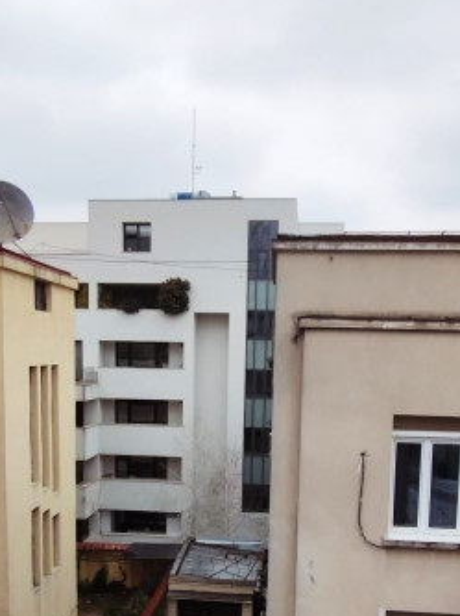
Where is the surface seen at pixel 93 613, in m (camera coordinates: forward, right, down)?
(22.69, -4.99, 11.18)

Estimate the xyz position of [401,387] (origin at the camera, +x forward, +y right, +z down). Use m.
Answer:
(8.49, 2.30, 1.08)

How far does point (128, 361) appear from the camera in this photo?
95.5 feet

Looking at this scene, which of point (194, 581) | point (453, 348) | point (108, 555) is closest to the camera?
point (453, 348)

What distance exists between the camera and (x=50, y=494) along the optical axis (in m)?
17.1

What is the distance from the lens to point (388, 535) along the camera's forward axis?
8.50 meters

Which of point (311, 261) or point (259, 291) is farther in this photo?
point (259, 291)

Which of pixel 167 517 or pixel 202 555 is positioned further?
pixel 167 517

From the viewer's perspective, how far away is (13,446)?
49.2 feet

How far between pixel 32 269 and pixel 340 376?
971 cm

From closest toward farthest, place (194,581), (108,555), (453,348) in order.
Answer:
(453,348) < (194,581) < (108,555)

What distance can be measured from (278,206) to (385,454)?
21.0 metres

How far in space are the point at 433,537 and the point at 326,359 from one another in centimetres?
285

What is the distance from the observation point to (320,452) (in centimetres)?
864

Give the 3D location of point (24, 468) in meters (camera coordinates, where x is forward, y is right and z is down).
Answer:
(15.59, -4.96, 3.96)

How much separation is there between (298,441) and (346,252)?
2.70 meters

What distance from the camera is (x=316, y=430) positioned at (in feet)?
28.4

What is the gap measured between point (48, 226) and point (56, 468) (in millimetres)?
15608

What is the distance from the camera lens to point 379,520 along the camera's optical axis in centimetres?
849

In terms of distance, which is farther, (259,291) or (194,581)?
(259,291)

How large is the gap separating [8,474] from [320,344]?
9243 mm

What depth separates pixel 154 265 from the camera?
28390 millimetres

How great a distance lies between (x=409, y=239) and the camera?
872 cm
